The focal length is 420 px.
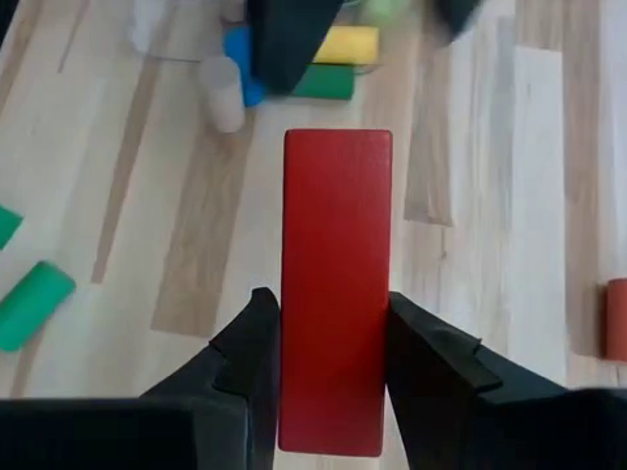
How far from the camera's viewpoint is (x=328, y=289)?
3.85 inches

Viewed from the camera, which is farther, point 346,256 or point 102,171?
point 102,171

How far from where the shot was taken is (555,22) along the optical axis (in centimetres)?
40.7

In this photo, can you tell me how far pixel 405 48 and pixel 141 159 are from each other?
0.821ft

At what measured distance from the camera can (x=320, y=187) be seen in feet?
0.321

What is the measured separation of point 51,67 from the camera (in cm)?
35.3

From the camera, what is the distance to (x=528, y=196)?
357 mm

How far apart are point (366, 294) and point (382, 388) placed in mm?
22

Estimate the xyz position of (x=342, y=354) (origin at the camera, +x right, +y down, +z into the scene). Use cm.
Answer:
(0.7, 2.7, 9.7)

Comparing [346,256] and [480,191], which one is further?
[480,191]

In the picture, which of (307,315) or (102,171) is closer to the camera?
(307,315)

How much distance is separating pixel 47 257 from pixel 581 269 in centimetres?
41.4

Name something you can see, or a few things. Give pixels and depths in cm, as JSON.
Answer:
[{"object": "long red bar", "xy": [336, 282], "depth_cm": 9.8}]

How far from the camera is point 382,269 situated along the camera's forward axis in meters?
0.098

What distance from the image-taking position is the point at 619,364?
326mm

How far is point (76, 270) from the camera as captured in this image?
1.018ft

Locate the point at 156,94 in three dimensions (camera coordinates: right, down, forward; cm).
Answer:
(-13.4, -11.9, 35.4)

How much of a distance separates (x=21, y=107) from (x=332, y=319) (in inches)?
14.57
